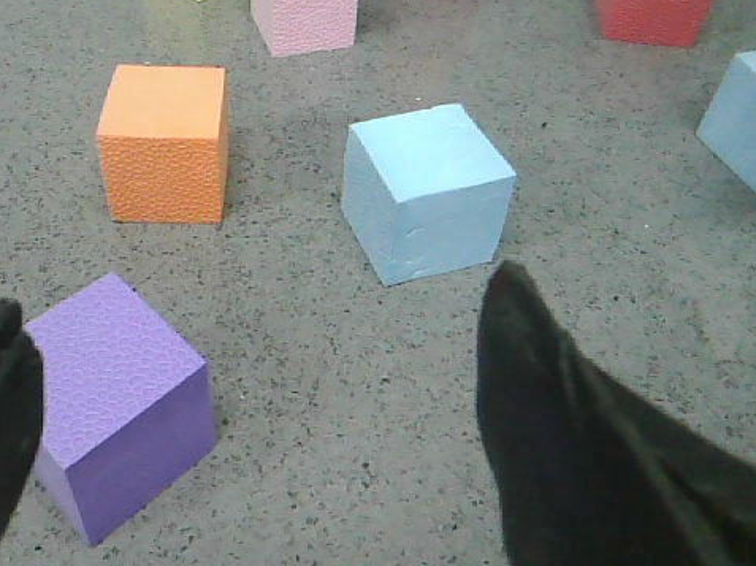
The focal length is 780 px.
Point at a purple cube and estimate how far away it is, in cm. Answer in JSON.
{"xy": [114, 406], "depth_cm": 26.7}
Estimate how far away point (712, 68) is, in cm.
52.8
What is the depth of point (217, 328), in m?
0.36
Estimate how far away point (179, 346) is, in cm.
28.6
